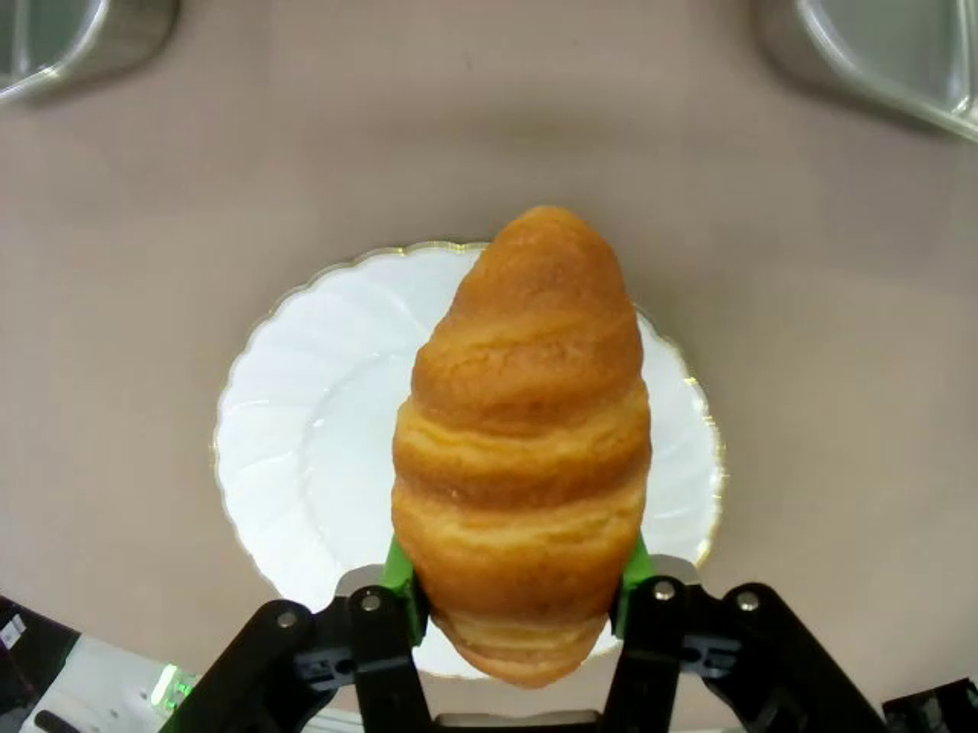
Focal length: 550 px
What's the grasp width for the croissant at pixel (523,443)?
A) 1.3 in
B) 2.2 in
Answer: B
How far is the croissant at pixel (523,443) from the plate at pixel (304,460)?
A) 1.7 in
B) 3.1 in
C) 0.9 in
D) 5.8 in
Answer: D
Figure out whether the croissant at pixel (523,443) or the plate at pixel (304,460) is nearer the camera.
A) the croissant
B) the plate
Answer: A
